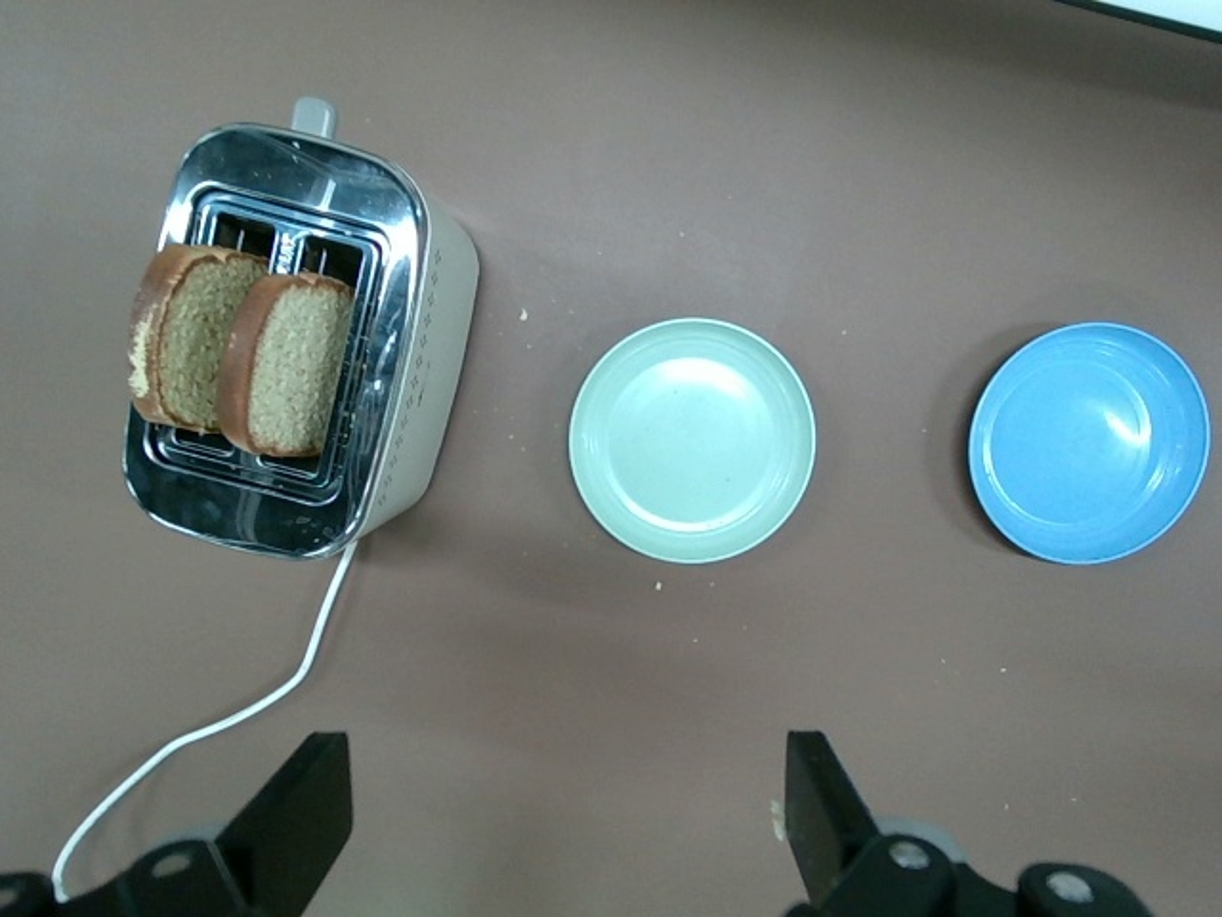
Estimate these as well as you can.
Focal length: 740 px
(1) The mint-green plate at (694, 419) stays put while the steel toaster is moved to it. Is that move closer to the camera or farther from the camera?
Solution: Farther
(2) What vertical direction in the picture is the steel toaster from the mint-green plate at (694, 419), up or down?
Solution: Up
(3) Using the blue plate at (1089, 447) as the baseline, is the steel toaster closer to the camera or farther from it?
Solution: Closer
